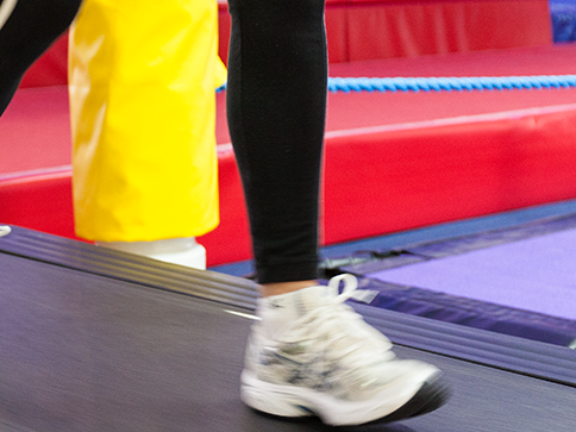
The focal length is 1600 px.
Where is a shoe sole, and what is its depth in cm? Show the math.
Pixel: (340, 408)
Endpoints: (240, 396), (443, 404)
Apparent size = sqrt((443 - 240)^2 + (404 - 396)^2) = 203 px
Actual size: about 24.6 cm
Depth = focal length * actual size / apparent size = 1600 * 24.6 / 203 = 193.9 cm
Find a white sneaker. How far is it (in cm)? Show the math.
Pixel: (331, 363)
Endpoints: (252, 335), (445, 399)
Apparent size = sqrt((445 - 252)^2 + (399 - 335)^2) = 203 px
Actual size: about 24.9 cm
Depth = focal length * actual size / apparent size = 1600 * 24.9 / 203 = 196.3 cm
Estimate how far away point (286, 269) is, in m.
1.967
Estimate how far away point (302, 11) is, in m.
1.943
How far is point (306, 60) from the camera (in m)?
1.959
